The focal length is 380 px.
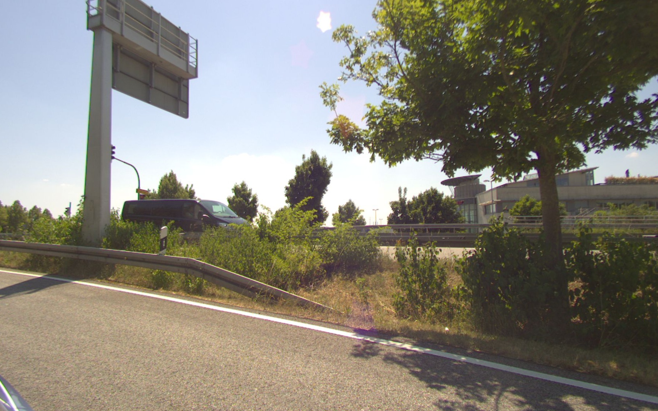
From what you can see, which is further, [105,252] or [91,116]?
[91,116]

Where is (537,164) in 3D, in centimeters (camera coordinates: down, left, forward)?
(-56, -293, 554)

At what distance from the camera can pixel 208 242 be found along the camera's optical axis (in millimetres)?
8894

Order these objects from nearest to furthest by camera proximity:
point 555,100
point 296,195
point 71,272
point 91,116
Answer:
1. point 555,100
2. point 71,272
3. point 91,116
4. point 296,195

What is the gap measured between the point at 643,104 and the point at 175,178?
50.8 metres

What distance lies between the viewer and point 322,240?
29.1 feet

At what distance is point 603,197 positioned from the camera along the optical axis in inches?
2857

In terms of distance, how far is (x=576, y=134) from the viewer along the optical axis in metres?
4.23

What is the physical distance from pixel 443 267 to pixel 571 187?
257ft

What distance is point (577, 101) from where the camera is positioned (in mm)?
5175

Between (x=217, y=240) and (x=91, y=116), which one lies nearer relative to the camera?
(x=217, y=240)

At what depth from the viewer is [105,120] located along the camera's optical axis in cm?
1093

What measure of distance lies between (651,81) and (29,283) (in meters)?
11.6

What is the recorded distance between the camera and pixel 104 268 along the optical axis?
8.91 m

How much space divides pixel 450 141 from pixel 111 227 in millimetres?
9820

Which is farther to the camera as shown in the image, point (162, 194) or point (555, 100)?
point (162, 194)

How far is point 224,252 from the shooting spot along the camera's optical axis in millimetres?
8995

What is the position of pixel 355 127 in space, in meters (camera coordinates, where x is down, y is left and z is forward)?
(-1.15, -0.40, 5.84)

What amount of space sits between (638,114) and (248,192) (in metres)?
48.4

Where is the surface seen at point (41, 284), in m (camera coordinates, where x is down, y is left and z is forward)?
(1.62, 6.02, 7.76)

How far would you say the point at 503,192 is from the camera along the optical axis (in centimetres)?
7403

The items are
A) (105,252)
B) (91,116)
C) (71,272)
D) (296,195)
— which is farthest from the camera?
(296,195)

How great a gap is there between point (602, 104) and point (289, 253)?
616cm
